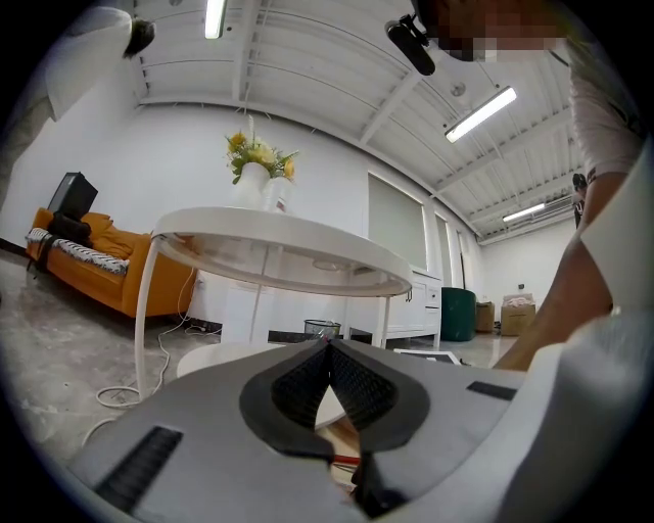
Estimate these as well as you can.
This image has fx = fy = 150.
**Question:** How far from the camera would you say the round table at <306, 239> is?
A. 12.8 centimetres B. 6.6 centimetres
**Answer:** A.

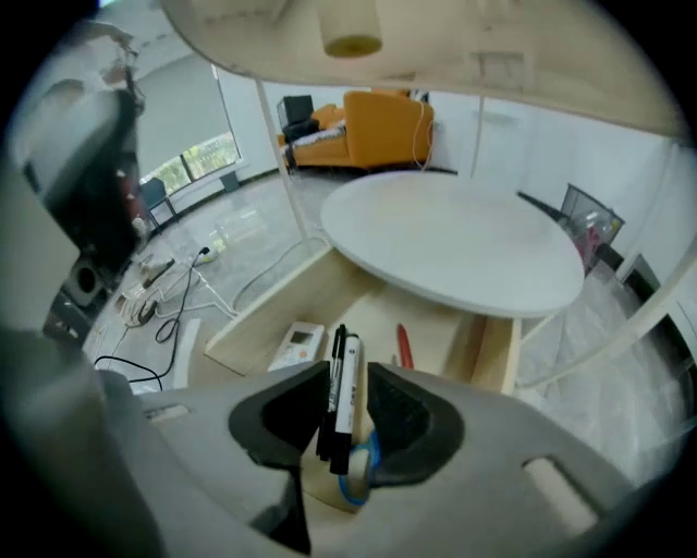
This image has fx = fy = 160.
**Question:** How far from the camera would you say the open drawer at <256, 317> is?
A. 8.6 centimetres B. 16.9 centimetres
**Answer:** B.

